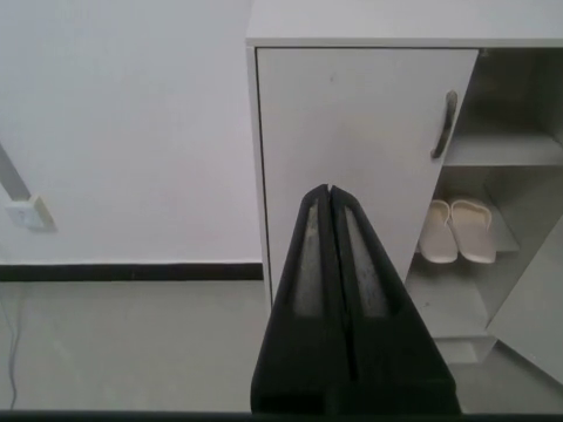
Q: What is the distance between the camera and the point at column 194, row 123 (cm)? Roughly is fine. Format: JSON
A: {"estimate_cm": 78}
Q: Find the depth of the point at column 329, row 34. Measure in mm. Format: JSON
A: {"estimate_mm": 393}
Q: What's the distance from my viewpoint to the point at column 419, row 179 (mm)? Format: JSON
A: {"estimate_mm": 526}
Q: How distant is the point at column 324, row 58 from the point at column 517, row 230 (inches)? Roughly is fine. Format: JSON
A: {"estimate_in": 23}
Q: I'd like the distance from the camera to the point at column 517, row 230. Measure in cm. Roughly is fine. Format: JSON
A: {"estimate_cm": 75}
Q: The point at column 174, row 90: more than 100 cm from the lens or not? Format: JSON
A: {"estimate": false}
